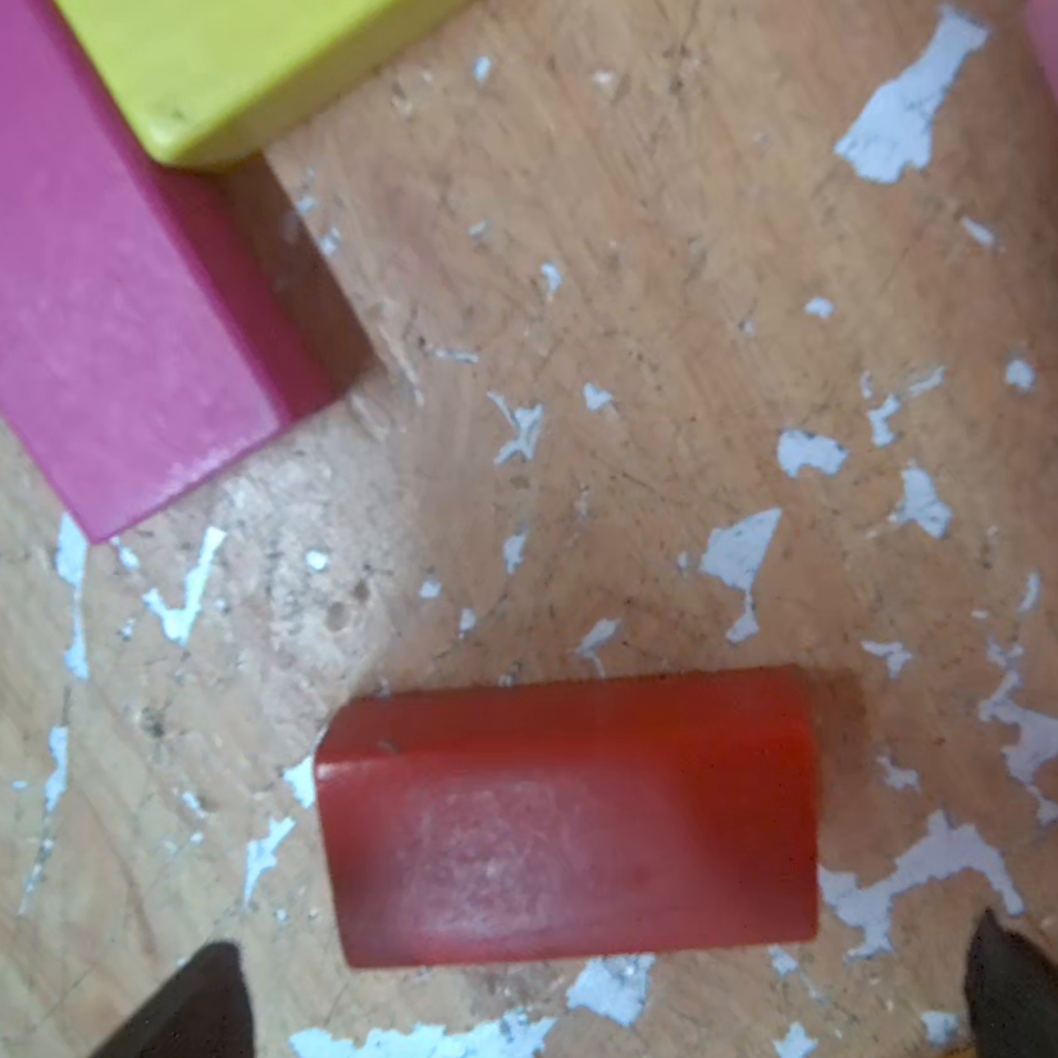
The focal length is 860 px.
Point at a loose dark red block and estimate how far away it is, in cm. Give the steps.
Position in the image: (565, 817)
Edge pixels: (323, 837), (819, 803)
Span in the image = sqrt((819 - 323)^2 + (837 - 803)^2) = 497 px
True span: about 6.0 cm
Distance from the camera = focal length * true span / span in the image = 860 * 6.0 / 497 = 10.4 cm
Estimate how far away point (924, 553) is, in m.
0.112
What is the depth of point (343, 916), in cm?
10.7
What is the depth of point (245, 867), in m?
0.123
